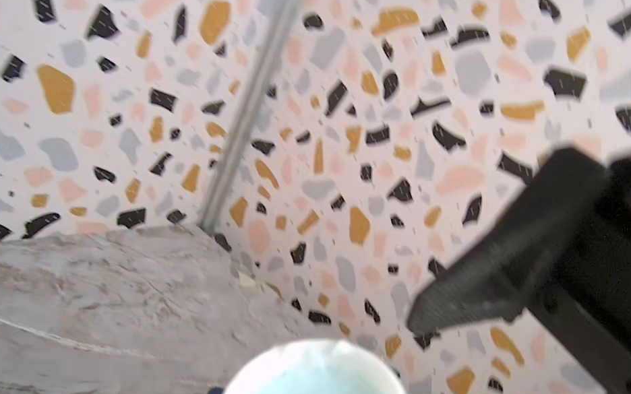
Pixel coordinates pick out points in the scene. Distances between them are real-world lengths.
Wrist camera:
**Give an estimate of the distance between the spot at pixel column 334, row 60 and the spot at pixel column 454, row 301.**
roughly 27.5 inches

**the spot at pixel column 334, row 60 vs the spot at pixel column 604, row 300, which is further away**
the spot at pixel column 334, row 60

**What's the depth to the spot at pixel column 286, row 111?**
roughly 33.1 inches

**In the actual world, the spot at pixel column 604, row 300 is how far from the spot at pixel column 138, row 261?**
roughly 24.7 inches

